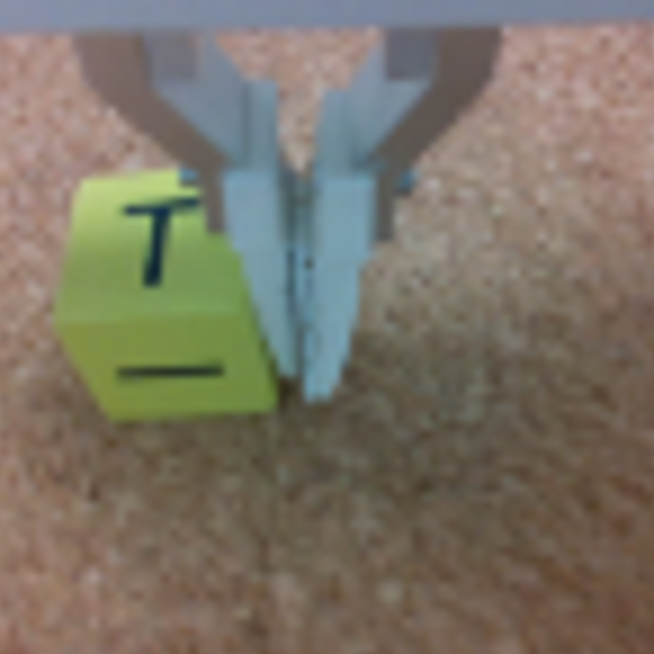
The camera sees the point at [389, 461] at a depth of 178mm.
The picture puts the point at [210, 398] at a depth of 187mm.
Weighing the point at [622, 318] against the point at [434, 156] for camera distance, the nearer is the point at [622, 318].
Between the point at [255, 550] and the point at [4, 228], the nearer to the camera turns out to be the point at [255, 550].
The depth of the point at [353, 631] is 159mm.
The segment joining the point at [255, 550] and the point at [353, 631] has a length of 23mm.
